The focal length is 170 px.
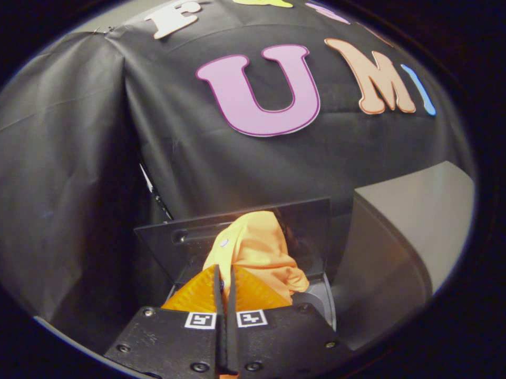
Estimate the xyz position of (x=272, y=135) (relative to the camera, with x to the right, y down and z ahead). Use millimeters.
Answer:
(55, -160, 428)

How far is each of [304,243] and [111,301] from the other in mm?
451

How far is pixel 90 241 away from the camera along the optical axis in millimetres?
210

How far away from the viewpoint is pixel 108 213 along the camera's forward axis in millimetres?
270

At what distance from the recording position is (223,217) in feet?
0.773

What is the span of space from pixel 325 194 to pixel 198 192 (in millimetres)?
383

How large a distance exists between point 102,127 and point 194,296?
0.404m

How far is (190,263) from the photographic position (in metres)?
0.282

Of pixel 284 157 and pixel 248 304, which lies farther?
pixel 284 157

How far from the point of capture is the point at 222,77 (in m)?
0.351

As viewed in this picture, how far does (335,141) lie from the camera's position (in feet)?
1.349

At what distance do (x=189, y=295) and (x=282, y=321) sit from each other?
0.191 ft

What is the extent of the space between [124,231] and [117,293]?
18.5 centimetres

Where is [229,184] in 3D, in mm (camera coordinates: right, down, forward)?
(-69, -17, 507)

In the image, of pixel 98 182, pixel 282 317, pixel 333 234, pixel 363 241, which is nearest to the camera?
pixel 282 317

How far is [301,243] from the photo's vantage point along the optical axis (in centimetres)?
26.4

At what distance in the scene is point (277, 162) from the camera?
0.466 m

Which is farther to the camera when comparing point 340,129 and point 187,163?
point 187,163

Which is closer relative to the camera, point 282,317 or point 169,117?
point 282,317

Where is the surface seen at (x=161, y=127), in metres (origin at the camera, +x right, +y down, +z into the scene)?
(-0.235, -0.191, 0.383)

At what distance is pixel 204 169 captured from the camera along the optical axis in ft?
1.573

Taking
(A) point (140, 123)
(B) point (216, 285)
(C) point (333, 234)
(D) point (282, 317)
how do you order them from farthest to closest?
(C) point (333, 234) → (A) point (140, 123) → (B) point (216, 285) → (D) point (282, 317)

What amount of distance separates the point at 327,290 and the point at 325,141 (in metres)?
0.400
